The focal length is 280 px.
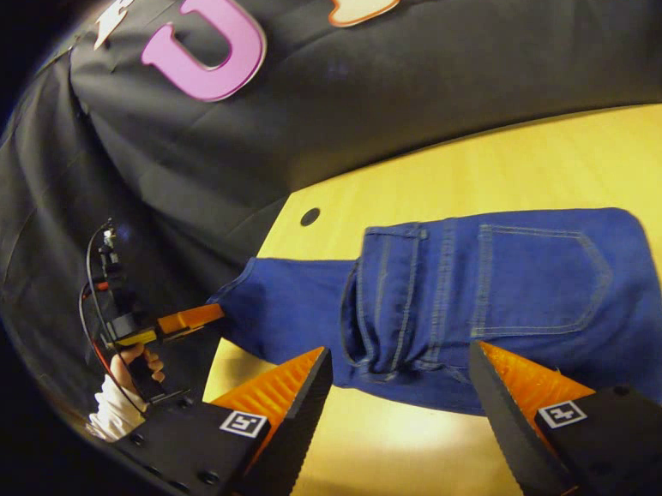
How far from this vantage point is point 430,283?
0.240 metres

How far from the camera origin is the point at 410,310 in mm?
240

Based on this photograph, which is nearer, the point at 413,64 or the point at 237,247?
the point at 413,64

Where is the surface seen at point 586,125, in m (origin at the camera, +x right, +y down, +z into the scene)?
(0.454, -0.262, 0.286)

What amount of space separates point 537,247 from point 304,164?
1.818 feet

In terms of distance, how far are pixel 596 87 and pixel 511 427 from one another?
61.5cm

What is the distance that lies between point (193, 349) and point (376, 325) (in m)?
0.838

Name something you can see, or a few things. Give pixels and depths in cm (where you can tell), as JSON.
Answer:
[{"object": "yellow wooden table", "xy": [533, 169], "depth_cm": 32.8}, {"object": "white sleeve", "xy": [117, 409]}, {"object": "blue jeans", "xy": [499, 297], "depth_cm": 20.2}]

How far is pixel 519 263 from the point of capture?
0.674 feet

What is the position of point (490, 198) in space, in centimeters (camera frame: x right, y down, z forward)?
(23.9, -8.6, 35.7)

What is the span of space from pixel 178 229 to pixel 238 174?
1.085ft

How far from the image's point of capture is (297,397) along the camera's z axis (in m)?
0.100

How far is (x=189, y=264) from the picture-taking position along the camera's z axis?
0.920 m

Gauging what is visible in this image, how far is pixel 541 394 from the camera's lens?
69 mm

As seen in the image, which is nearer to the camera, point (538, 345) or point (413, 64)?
point (538, 345)

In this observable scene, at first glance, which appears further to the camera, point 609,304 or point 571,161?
point 571,161

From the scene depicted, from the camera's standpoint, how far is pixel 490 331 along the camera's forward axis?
0.195 metres

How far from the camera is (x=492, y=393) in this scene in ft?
0.290
